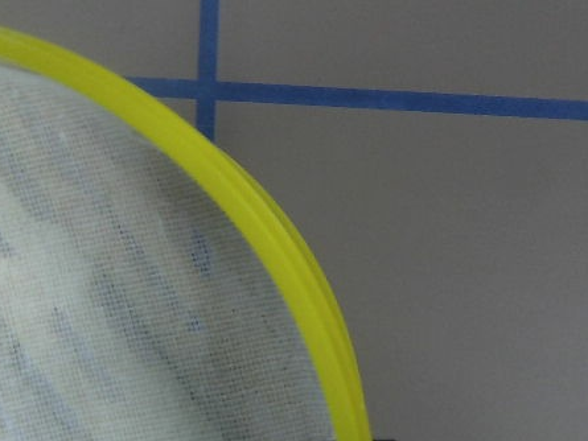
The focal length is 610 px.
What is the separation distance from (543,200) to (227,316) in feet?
0.71

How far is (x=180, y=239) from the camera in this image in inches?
6.14

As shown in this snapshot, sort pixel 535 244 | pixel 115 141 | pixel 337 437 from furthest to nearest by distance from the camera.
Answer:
1. pixel 535 244
2. pixel 115 141
3. pixel 337 437

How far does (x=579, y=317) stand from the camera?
1.010ft

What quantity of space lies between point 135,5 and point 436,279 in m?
0.21

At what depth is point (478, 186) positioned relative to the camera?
31.2cm

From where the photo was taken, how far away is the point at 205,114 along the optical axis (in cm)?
32.3

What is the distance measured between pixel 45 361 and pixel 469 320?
21.5cm

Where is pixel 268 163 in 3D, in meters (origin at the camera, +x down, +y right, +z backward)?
(-0.030, -0.013, -0.319)

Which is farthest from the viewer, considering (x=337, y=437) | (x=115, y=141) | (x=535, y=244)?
(x=535, y=244)

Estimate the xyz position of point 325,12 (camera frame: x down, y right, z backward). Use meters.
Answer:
(-0.107, 0.016, -0.319)

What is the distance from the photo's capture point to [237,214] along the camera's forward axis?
121 mm

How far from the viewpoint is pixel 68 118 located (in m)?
0.16

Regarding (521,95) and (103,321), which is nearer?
(103,321)

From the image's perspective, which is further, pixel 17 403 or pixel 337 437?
pixel 17 403

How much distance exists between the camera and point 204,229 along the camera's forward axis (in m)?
0.15

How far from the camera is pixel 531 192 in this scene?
0.31 metres

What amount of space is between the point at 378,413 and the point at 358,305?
5.7cm

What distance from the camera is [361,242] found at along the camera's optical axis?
0.32 metres

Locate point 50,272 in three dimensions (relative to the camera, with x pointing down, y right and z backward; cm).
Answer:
(1.4, -6.4, -16.3)

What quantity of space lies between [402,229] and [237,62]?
0.12 metres

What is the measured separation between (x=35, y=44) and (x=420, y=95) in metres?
0.22

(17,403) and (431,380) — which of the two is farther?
(431,380)
